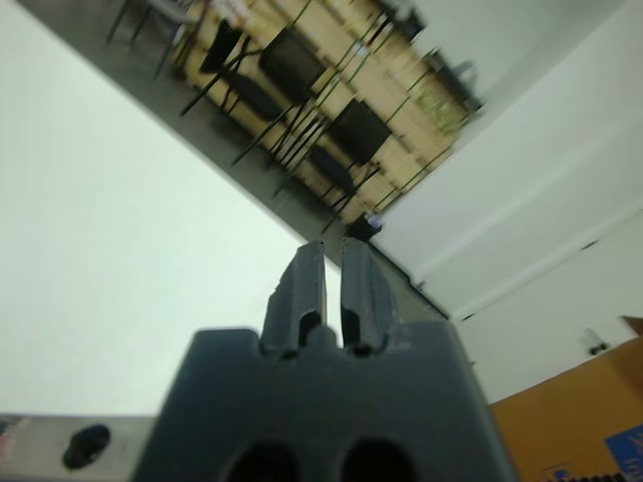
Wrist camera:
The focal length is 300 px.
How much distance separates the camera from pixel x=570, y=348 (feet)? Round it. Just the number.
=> 7
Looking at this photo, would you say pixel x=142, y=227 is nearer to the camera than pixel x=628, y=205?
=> Yes
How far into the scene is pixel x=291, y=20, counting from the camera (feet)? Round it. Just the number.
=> 8
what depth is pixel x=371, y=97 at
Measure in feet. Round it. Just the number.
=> 8
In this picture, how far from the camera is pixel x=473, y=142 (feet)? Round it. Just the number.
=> 8
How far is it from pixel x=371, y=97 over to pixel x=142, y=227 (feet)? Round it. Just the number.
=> 8
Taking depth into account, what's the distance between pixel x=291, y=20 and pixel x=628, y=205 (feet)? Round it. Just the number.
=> 10
